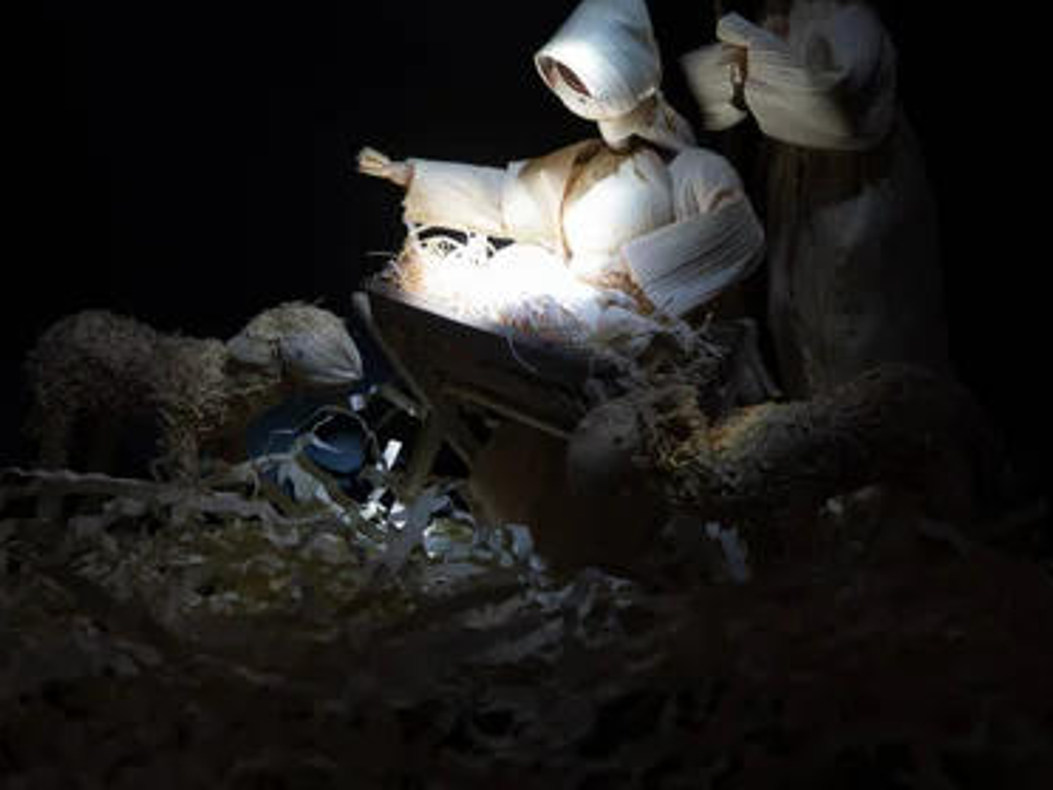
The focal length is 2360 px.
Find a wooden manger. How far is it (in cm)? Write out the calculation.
Position in the image: (508, 375)
Edge pixels: (392, 366), (768, 383)
Size in the image = sqrt((768 - 392)**2 + (383 - 366)**2) = 376 px
Physical size ~ 11.4 cm
Distance = focal length * physical size / size in the image = 2360 * 11.4 / 376 = 71.6 cm
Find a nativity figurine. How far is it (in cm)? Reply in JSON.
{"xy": [825, 151], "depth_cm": 71.5}
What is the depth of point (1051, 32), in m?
0.667
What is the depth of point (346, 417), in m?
0.786
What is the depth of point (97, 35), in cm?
76.0
